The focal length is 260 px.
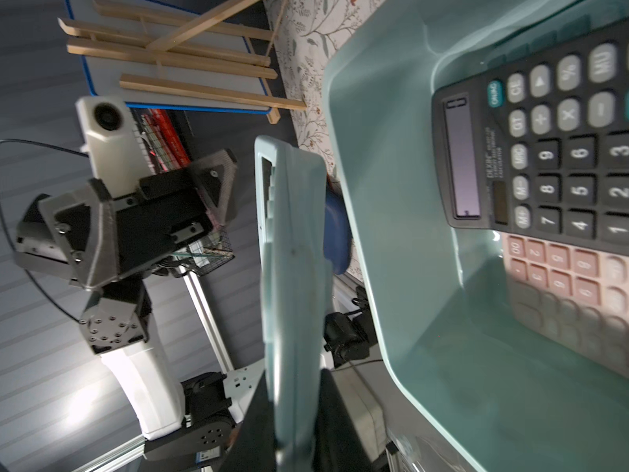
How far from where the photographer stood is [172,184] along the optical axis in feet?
0.78

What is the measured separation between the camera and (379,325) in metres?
0.27

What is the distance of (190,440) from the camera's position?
1.324 ft

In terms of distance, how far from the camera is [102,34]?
1.183ft

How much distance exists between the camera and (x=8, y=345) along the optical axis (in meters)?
0.56

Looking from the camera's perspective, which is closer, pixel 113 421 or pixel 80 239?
pixel 80 239

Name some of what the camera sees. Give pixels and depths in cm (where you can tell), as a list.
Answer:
- calculator (293, 285)
- box wall (383, 204): 24.6 cm

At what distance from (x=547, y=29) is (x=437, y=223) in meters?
0.15

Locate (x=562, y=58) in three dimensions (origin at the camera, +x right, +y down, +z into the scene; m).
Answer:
(0.138, -0.092, 0.155)

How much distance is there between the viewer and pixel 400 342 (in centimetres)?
27.6

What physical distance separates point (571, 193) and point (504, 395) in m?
0.16

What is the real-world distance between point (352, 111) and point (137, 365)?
0.37 m

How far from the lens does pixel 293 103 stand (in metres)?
0.56

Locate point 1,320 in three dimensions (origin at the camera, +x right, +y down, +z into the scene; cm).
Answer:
(-68.7, 17.4, 54.3)

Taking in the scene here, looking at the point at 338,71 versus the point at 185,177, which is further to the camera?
the point at 185,177

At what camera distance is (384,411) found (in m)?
0.74

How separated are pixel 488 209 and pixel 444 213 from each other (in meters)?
0.04

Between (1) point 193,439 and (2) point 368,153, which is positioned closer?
(2) point 368,153
